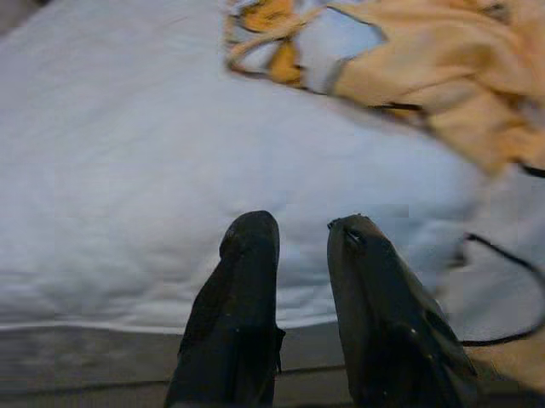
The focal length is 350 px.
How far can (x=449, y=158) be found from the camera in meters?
0.338

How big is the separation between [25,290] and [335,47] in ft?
1.511

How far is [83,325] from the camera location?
1.380 ft

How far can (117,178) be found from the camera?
422mm

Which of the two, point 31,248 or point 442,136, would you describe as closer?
point 442,136

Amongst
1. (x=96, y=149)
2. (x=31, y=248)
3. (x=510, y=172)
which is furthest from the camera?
(x=96, y=149)

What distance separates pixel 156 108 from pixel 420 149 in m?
0.361

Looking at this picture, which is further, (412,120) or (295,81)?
(295,81)

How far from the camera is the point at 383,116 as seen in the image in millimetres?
379

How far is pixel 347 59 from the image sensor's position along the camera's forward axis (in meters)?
0.398

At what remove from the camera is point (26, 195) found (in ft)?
1.449

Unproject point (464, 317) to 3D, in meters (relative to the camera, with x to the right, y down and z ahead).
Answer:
(0.182, 0.109, 0.330)

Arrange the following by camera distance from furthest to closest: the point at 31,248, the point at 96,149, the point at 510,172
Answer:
the point at 96,149 → the point at 31,248 → the point at 510,172

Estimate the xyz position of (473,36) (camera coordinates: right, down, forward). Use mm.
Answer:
(212, -178, 366)

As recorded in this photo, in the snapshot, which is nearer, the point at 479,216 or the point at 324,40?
the point at 479,216

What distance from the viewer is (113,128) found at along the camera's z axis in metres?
0.493

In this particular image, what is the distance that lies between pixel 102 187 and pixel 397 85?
356 mm

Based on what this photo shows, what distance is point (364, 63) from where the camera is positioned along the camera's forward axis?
387 millimetres

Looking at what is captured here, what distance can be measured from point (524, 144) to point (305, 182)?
0.674 feet

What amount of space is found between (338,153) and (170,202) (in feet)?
0.626

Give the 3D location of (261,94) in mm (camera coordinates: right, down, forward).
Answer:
(-17, -145, 461)

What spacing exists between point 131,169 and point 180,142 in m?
0.068

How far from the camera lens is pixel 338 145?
0.374 m
